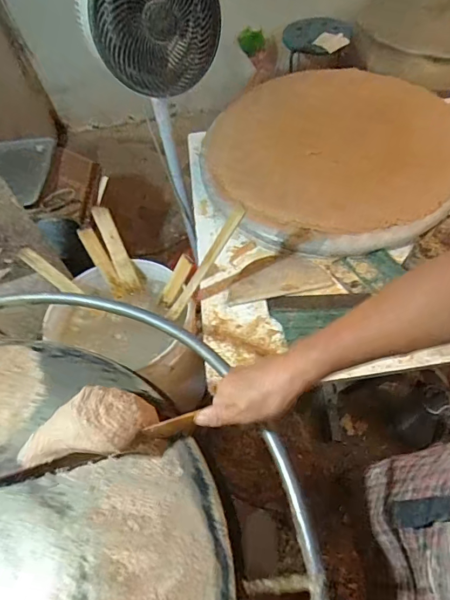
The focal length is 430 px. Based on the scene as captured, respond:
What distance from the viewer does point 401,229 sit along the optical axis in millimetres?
871

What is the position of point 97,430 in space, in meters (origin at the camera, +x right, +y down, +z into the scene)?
(-0.131, 0.138, 0.457)

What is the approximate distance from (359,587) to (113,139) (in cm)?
224.0

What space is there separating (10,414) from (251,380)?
323 mm

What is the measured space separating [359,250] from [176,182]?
2.389ft

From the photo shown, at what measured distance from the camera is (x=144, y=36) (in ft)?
3.167

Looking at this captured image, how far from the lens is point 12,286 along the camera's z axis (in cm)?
98.9

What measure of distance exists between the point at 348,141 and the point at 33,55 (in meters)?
1.903

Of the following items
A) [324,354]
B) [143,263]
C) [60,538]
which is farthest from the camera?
[143,263]

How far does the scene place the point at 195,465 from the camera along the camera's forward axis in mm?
490

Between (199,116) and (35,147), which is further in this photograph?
(199,116)

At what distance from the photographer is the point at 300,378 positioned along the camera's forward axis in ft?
1.373

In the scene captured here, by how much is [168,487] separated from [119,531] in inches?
2.53

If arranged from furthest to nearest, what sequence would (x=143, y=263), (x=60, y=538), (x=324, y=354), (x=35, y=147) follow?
(x=35, y=147), (x=143, y=263), (x=60, y=538), (x=324, y=354)

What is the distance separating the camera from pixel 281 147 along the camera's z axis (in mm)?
1038

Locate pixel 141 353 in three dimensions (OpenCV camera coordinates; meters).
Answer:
(-0.162, 0.107, 0.866)

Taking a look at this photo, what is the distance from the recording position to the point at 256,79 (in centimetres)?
227.3

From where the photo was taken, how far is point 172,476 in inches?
19.09

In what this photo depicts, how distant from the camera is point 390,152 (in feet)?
3.427

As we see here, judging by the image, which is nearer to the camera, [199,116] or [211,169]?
[211,169]

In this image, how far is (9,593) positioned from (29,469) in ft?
0.386

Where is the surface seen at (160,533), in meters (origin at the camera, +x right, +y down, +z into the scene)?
(-0.067, 0.248, 0.451)

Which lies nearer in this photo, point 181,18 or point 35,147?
point 181,18
